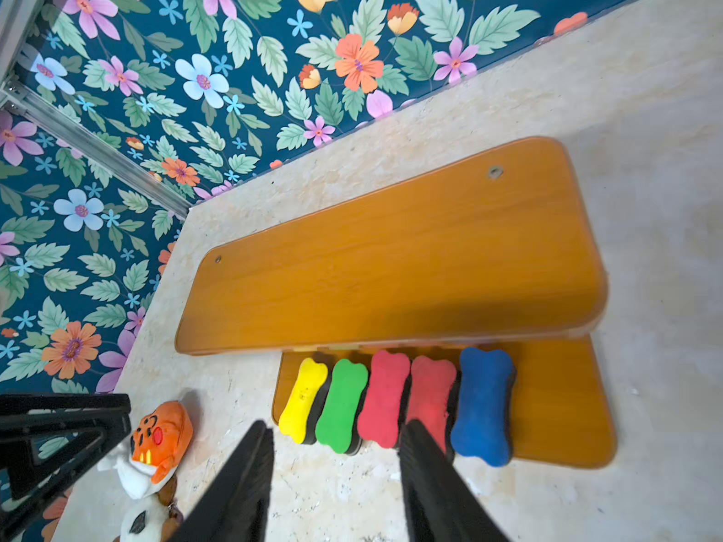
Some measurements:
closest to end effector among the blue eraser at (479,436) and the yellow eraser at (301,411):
the blue eraser
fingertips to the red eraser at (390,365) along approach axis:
14.3 cm
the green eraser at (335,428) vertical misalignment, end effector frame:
down: 16.0 cm
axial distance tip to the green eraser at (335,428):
12.0 cm
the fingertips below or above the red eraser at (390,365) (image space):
below
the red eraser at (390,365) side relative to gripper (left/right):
right
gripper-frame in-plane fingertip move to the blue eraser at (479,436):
right: 10.4 cm and down: 10.8 cm
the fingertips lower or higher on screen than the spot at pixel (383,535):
higher
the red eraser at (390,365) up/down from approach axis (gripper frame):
down: 11.2 cm
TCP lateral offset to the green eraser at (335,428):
right: 0.7 cm
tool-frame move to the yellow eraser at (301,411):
left: 2.5 cm, down: 17.0 cm and forward: 14.5 cm
